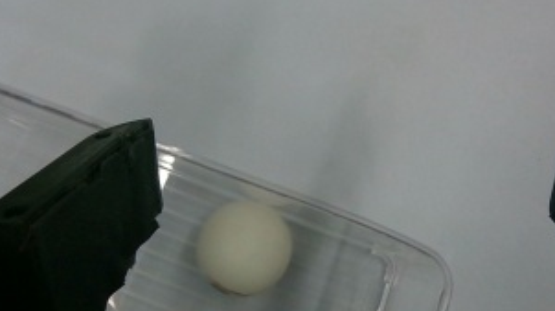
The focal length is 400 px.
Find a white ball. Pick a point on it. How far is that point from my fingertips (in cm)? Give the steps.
Where the fingertips would meet: pixel (354, 144), depth ≈ 11.2 cm
White ball: pixel (243, 245), depth ≈ 16.6 cm
Forward = object depth − fingertip depth = 16.6 − 11.2 = 5.4 cm
Right of the fingertips ≈ -4.1 cm
Down from the fingertips ≈ 4.5 cm
Straight-line distance = √(forward² + right² + down²) = √(5.4² + (-4.1)² + 4.5²) = 8.1 cm
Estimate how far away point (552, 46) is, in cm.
23.0
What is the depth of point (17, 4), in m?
0.222
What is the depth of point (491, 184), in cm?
20.9
